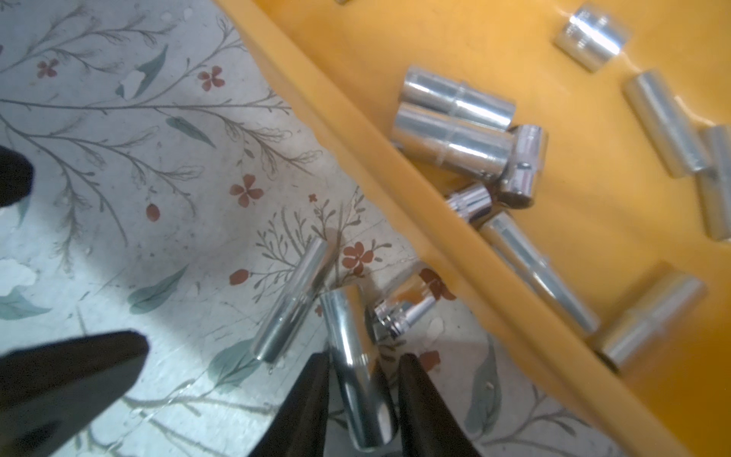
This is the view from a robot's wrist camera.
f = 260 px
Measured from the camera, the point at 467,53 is five inches away.
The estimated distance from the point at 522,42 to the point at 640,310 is five inches.
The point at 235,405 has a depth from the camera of four inches.
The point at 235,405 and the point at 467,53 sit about seven inches from each other.
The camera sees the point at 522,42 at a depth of five inches.
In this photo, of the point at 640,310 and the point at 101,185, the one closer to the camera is the point at 640,310.
